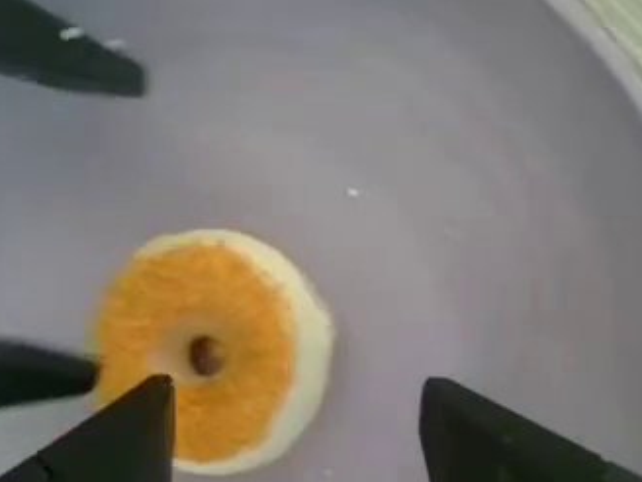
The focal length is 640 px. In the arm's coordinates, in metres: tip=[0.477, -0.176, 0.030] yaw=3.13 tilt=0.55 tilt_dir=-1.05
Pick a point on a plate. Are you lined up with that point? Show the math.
Plate: pixel (535, 259)
Going straight down, the gripper lands at: (316, 422)
Offset right in the image ≈ 0.042 m
Offset up in the image ≈ 0.031 m
Image right, in the arm's axes = (cos(yaw), sin(yaw)) = (cos(3.13), sin(3.13)) = (-1.000, 0.012)
Image up, in the arm's axes = (-sin(yaw), cos(yaw)) = (-0.012, -1.000)
Move = offset right × image right + offset up × image up = 0.042 × (-1.000, 0.012) + 0.031 × (-0.012, -1.000) = (-0.042, -0.030) m
Target = tip + move = (0.477, -0.176) + (-0.042, -0.030) = (0.435, -0.206) m
Length of the move = √((-0.042)² + (-0.030)²) = 0.052 m
Lined up (within 0.02 m)? 0.052 ≥ 0.02, so no
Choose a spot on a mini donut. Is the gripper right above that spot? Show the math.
Mini donut: pixel (208, 349)
Going straight down, the gripper lands at: (316, 422)
Offset right in the image ≈ -0.020 m
Offset up in the image ≈ 0.015 m
Image right, in the arm's axes = (cos(yaw), sin(yaw)) = (cos(3.13), sin(3.13)) = (-1.000, 0.012)
Image up, in the arm's axes = (-sin(yaw), cos(yaw)) = (-0.012, -1.000)
Move = offset right × image right + offset up × image up = -0.020 × (-1.000, 0.012) + 0.015 × (-0.012, -1.000) = (0.020, -0.015) m
Target = tip + move = (0.477, -0.176) + (0.020, -0.015) = (0.497, -0.191) m
Length of the move = √(0.020² + (-0.015)²) = 0.025 m
Lined up (within 0.02 m)? 0.025 ≥ 0.02, so no
